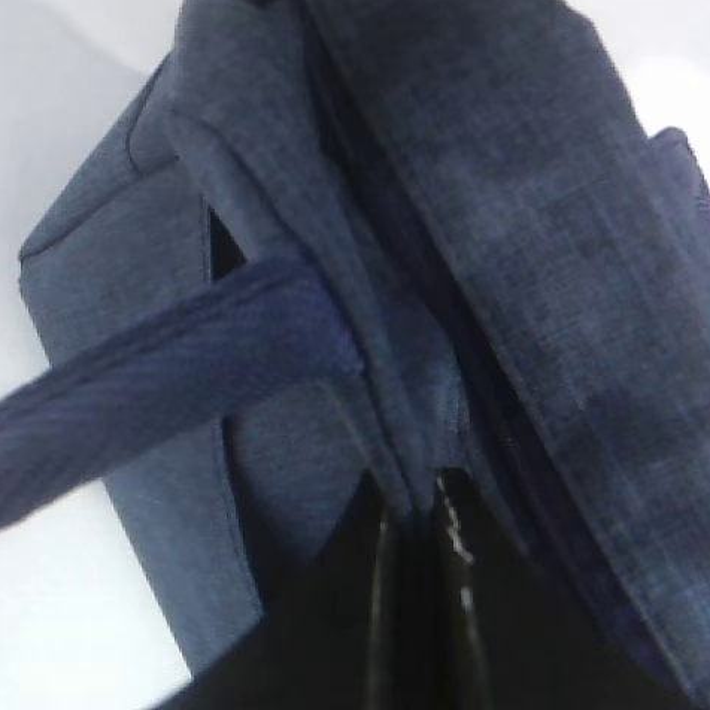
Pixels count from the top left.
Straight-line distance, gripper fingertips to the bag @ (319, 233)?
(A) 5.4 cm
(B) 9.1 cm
A
